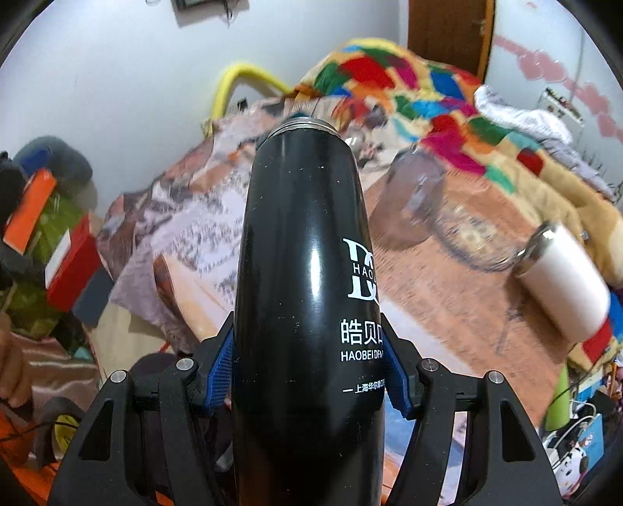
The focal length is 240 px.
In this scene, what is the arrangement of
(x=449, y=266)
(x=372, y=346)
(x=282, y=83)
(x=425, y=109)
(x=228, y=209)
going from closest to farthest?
1. (x=372, y=346)
2. (x=449, y=266)
3. (x=228, y=209)
4. (x=425, y=109)
5. (x=282, y=83)

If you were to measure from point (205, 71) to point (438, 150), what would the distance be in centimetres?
116.1

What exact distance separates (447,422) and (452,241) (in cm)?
24.0

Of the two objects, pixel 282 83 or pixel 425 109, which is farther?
pixel 282 83

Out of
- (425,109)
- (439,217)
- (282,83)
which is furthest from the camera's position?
(282,83)

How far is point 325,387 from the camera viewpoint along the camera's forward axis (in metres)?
0.07

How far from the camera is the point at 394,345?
0.09 m

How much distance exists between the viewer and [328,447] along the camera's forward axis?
0.06 metres

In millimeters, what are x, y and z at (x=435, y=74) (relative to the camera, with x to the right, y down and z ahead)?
(485, -670, 589)

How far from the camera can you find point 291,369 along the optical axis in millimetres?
72

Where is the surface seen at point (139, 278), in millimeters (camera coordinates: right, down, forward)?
(-302, 38, 369)

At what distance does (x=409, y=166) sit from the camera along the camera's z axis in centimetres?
19.6

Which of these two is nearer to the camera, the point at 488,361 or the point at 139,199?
the point at 488,361

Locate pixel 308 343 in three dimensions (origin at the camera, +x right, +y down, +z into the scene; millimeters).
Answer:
(2, 28, 75)

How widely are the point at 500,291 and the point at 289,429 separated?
26.1 centimetres

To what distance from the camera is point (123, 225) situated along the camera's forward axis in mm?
435

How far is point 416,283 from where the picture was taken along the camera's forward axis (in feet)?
0.74

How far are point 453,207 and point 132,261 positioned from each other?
52.3cm

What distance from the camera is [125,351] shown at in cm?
44.9

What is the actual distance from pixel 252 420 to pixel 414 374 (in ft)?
0.19

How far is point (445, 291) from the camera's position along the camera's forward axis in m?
0.21

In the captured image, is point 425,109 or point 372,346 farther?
point 425,109

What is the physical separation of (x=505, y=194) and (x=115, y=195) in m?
1.53
